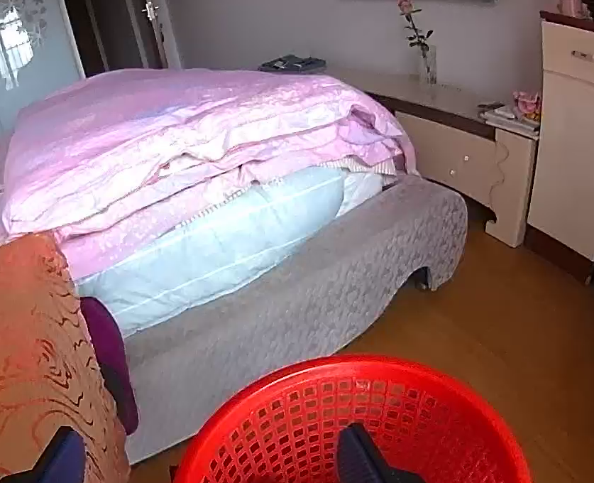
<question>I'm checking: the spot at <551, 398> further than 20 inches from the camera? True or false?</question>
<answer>True.</answer>
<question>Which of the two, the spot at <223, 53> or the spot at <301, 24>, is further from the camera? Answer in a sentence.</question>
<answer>In terms of distance to the camera, between the spot at <223, 53> and the spot at <301, 24> the larger belongs to the spot at <223, 53>.</answer>
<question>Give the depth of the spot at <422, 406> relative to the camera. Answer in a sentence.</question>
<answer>Measured from the camera, the spot at <422, 406> is 10.9 inches away.</answer>
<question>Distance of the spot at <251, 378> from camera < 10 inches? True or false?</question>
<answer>False.</answer>
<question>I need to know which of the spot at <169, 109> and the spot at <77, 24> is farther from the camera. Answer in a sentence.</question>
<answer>Between the spot at <169, 109> and the spot at <77, 24>, the one lying at greater depth is the spot at <77, 24>.</answer>
